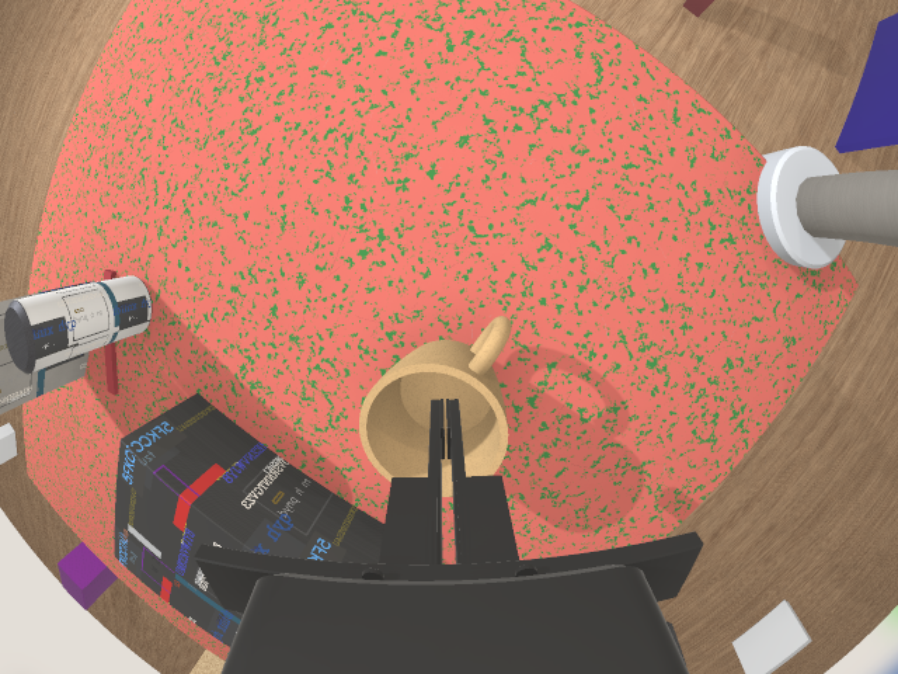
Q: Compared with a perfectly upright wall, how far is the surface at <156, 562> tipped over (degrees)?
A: 90°
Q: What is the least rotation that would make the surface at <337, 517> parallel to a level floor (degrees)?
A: 90°
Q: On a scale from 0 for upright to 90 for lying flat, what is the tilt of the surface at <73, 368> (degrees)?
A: 0°
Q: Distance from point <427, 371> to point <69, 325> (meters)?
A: 0.260 m
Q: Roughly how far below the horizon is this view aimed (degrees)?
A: 75°
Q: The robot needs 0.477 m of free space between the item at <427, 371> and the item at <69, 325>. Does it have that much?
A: No
